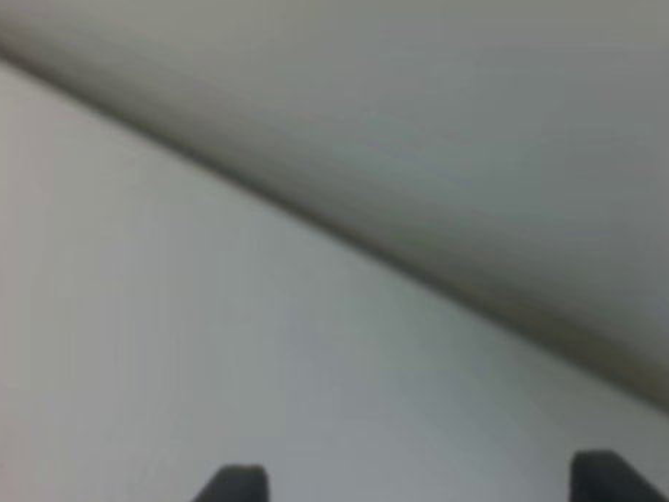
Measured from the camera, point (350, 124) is 522 mm away.
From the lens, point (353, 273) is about 497 mm away.
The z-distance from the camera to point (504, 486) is 475 mm.
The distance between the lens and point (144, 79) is 540 mm.
